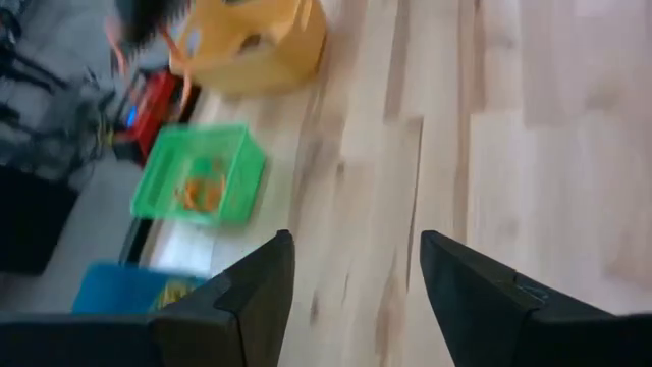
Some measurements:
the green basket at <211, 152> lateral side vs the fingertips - left
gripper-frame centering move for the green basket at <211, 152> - 16.6 centimeters to the left, then 5.0 centimeters down
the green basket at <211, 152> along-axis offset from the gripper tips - 32.5 centimeters
